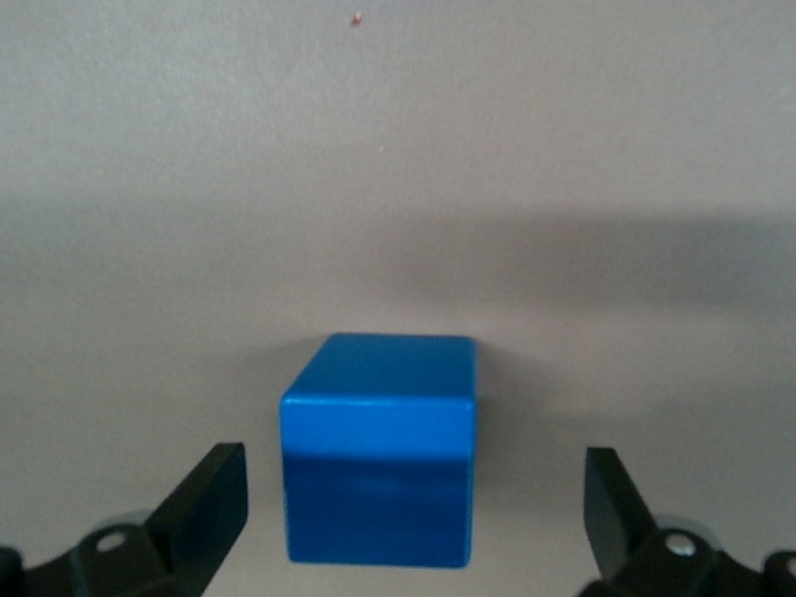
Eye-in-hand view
up-down alignment to the blue block, tool frame (centimetres) ... 2.2 up
the blue block depth from viewpoint (centimetres) ... 14.2
the blue block offset left or right (centimetres) ... 1.0 to the left
